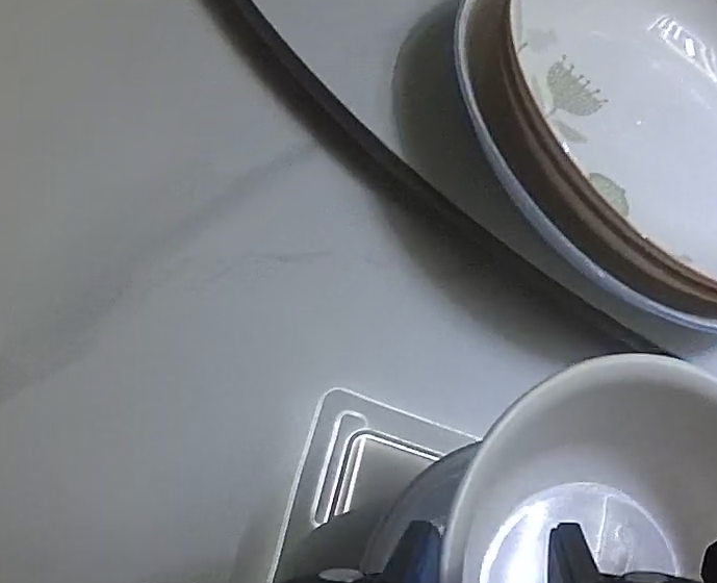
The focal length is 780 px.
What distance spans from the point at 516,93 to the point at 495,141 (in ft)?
0.062

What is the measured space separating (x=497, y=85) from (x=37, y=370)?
0.186m

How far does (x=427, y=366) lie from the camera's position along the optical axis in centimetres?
29.2

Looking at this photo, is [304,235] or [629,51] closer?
[304,235]

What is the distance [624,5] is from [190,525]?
0.944 ft

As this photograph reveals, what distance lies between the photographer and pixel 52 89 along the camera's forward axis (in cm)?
29.4

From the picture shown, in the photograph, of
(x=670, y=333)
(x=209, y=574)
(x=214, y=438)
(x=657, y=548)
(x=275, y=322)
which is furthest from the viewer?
(x=670, y=333)

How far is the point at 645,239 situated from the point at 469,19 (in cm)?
11.5

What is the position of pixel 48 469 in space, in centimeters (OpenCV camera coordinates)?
(-10.2, 5.4, 23.4)

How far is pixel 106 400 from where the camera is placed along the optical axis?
0.819ft

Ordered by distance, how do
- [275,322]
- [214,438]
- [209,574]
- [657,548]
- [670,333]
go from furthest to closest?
1. [670,333]
2. [275,322]
3. [214,438]
4. [209,574]
5. [657,548]

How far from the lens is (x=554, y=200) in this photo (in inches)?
10.36

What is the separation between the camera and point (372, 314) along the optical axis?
29.4 centimetres

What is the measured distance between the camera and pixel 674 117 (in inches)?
13.09

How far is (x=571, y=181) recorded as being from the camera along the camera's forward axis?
0.257 m

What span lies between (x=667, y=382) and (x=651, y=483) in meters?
0.032

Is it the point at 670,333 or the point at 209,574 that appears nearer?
the point at 209,574

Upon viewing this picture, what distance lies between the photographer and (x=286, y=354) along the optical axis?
276mm

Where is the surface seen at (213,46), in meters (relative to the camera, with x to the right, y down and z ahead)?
(-0.065, -0.106, 0.327)

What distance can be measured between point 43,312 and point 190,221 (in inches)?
2.56

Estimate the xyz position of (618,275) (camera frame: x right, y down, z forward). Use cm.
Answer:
(9.1, -0.7, 26.7)

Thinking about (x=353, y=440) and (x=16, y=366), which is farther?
(x=353, y=440)

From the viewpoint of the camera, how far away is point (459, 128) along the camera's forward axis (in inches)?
12.56
